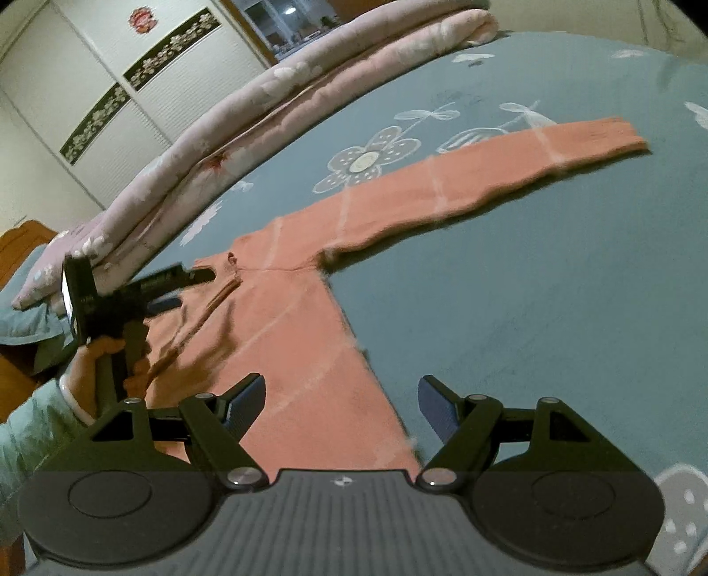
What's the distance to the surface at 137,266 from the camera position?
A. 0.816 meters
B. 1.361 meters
A.

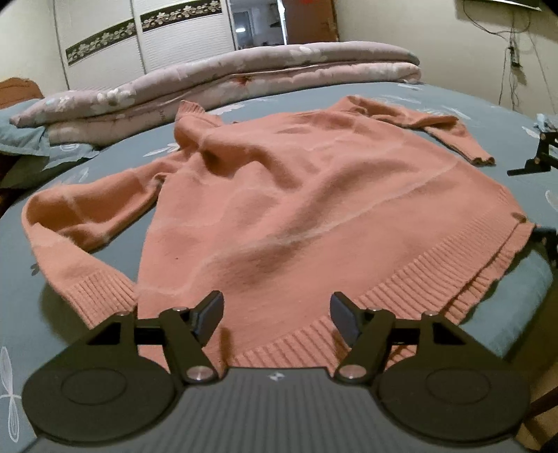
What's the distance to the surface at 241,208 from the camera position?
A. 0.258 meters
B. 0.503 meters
A.

